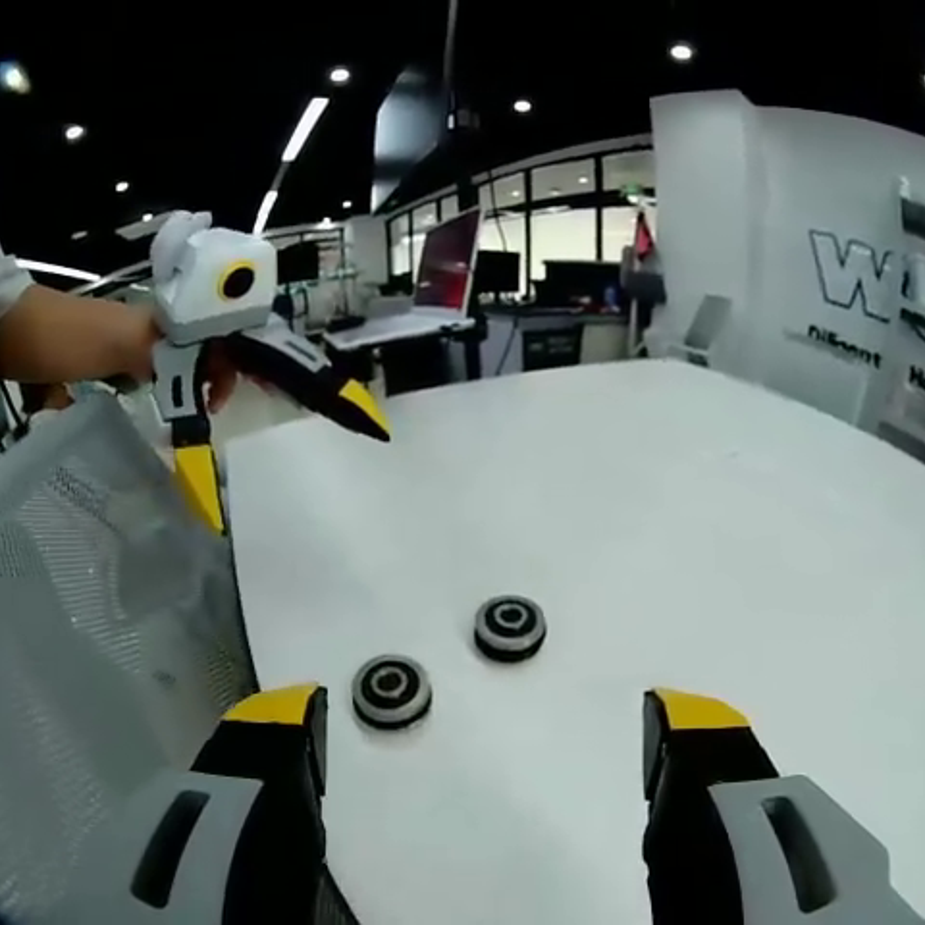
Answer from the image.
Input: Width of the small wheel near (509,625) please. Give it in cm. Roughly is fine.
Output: 4
